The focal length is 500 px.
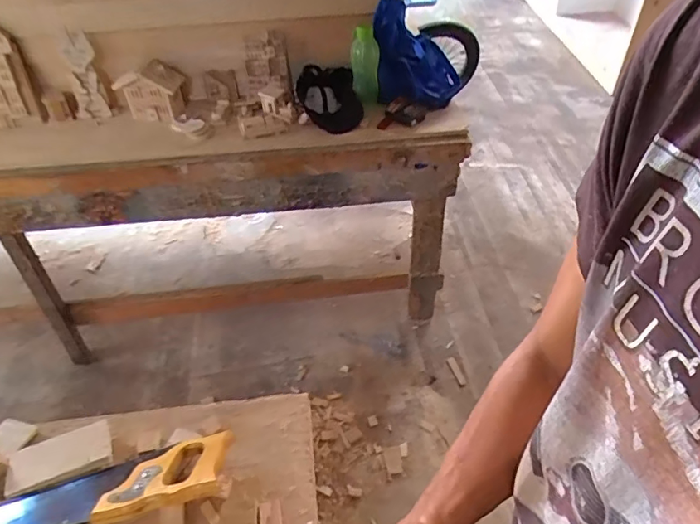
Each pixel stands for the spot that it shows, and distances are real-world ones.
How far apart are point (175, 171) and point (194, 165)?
1.88 inches

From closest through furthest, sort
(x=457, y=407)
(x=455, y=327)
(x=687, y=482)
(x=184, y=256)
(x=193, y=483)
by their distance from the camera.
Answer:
(x=687, y=482)
(x=193, y=483)
(x=457, y=407)
(x=455, y=327)
(x=184, y=256)

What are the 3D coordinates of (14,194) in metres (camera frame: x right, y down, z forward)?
(-0.803, -0.162, 1.199)

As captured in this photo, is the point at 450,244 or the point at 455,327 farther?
the point at 450,244

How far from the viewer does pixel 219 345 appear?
168.0 cm

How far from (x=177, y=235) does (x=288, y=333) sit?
0.72 meters

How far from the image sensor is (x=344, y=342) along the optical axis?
1.71 metres

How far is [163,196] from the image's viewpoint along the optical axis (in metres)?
1.26

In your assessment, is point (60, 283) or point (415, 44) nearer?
point (415, 44)

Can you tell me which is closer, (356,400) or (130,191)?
(130,191)

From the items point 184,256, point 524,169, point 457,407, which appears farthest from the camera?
point 524,169

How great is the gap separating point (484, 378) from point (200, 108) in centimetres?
114.5

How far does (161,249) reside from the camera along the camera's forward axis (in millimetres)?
2028

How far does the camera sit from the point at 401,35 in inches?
49.46

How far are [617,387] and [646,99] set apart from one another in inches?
6.06

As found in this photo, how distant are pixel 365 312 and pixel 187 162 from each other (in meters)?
0.87

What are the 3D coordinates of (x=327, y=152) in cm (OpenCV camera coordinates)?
(-5.7, -27.7, 126.0)

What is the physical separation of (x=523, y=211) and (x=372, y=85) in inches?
44.15

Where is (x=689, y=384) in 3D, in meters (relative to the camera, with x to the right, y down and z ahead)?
(0.153, 0.055, 0.225)

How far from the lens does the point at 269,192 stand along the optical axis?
4.290ft

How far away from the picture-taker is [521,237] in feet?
6.71

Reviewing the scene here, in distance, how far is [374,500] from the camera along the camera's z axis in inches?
53.44

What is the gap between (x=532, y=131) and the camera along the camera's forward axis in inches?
96.78
